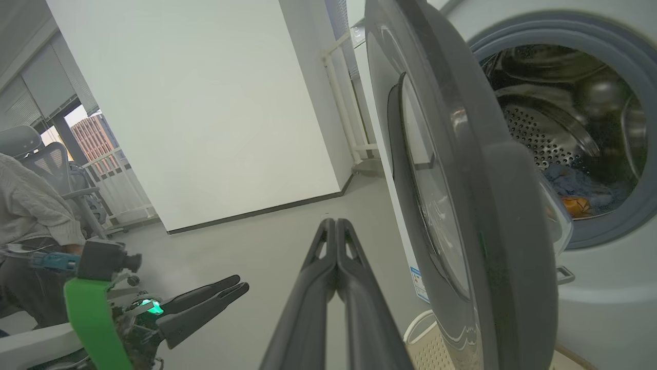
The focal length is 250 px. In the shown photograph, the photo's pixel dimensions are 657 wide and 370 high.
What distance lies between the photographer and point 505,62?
31.5 centimetres

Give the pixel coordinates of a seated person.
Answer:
(25,210)

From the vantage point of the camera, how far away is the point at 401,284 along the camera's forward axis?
2.510ft

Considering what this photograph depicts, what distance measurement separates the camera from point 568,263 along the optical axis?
0.343 metres

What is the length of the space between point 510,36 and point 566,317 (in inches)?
16.16

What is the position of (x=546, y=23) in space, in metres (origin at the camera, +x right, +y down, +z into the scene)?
(0.239, -0.174, 0.258)

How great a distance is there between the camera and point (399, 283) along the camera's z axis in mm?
770

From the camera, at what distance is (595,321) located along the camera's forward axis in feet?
1.059

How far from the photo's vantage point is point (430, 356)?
0.489 meters

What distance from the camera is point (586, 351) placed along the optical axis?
34.7 cm

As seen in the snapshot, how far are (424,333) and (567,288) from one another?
0.823ft

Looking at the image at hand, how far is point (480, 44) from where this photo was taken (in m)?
0.323

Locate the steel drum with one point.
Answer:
(547, 127)

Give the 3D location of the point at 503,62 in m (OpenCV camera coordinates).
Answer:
(0.229, -0.156, 0.316)
